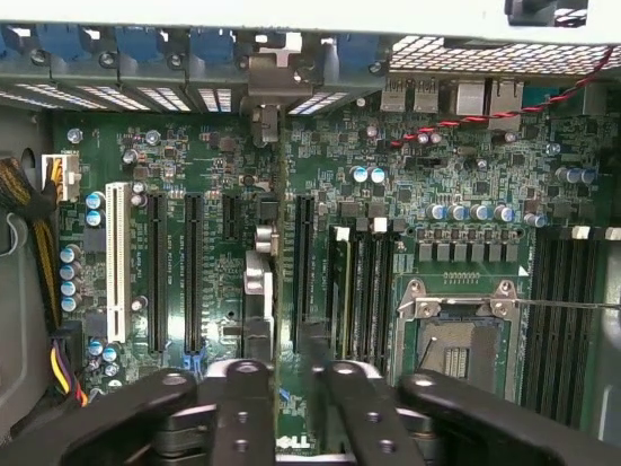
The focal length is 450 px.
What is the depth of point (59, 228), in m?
0.243
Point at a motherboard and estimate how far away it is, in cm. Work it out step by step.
Location: (398, 243)
Edge pixels: (62, 288), (593, 263)
Size in pixels = sqrt((593 - 62)**2 + (288 - 263)**2) = 532 px
Real size ~ 30.8 cm
Depth = focal length * real size / size in pixels = 450 * 30.8 / 532 = 26.1 cm
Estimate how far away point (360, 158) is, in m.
0.249
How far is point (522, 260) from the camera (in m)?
0.261
